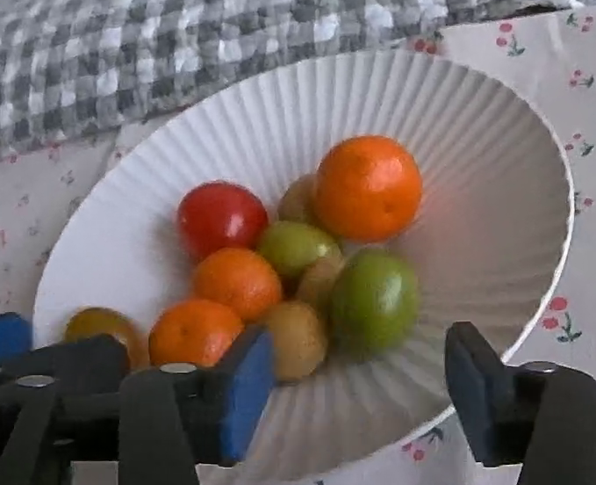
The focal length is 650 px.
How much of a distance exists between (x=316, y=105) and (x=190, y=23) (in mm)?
143

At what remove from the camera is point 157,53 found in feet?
1.31

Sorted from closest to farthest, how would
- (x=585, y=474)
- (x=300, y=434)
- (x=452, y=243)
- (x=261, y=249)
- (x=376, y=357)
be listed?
(x=585, y=474)
(x=300, y=434)
(x=376, y=357)
(x=452, y=243)
(x=261, y=249)

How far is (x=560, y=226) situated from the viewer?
0.19 meters

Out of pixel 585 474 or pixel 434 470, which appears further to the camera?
pixel 434 470

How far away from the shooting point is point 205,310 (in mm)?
213

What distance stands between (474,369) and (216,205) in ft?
0.57

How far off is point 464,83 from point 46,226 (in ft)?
0.82

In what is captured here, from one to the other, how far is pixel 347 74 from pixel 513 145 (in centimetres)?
9.8

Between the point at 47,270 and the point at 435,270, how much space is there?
0.16 m

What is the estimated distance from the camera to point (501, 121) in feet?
0.79

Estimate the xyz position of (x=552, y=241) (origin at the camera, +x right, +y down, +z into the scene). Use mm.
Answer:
(78, 0, 191)

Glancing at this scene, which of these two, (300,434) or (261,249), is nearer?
(300,434)

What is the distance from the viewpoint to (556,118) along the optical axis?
0.28m

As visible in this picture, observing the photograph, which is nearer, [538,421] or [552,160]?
[538,421]

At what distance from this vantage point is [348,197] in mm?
238

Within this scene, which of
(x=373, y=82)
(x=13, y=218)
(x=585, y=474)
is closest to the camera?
(x=585, y=474)

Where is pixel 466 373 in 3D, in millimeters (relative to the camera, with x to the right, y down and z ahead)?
(28, 23, 108)

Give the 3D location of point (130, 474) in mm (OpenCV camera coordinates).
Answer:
(-20, 27, 71)

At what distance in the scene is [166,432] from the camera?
80mm

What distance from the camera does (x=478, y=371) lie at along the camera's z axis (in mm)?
103

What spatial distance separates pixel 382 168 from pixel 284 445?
0.342ft

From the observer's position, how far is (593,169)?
247mm
